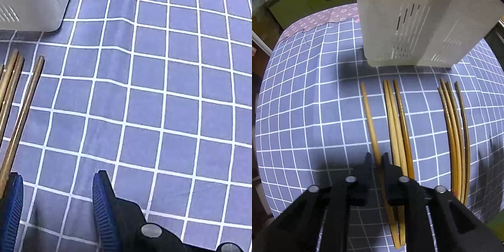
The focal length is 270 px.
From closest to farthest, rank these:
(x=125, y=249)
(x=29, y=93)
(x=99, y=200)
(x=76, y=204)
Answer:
1. (x=125, y=249)
2. (x=99, y=200)
3. (x=76, y=204)
4. (x=29, y=93)

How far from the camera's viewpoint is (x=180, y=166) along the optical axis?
7.00 inches

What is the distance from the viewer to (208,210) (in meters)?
0.17

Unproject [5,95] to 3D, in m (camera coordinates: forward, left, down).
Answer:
(0.193, 0.093, -0.023)

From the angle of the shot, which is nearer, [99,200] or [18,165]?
[99,200]

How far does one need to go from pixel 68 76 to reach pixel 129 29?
0.06m

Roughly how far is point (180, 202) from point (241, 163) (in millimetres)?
51

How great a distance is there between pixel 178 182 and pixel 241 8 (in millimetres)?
163

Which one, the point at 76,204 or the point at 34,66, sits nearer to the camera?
the point at 76,204

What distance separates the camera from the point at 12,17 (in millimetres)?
187

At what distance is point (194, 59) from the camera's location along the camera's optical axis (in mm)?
200

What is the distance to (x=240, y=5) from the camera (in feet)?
0.71

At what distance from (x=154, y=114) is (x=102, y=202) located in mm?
93

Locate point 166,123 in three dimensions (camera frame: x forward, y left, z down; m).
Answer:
(0.186, -0.028, -0.001)

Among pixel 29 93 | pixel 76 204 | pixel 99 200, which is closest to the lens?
pixel 99 200

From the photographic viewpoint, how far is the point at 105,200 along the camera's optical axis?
107mm

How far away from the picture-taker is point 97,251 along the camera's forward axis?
0.533ft

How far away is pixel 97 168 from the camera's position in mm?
178

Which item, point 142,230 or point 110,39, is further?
point 110,39

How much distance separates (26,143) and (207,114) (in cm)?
13.1

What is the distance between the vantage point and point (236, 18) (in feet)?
0.69

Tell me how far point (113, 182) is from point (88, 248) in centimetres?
4.7

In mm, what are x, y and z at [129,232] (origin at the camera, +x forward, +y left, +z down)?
(87, -3, 35)
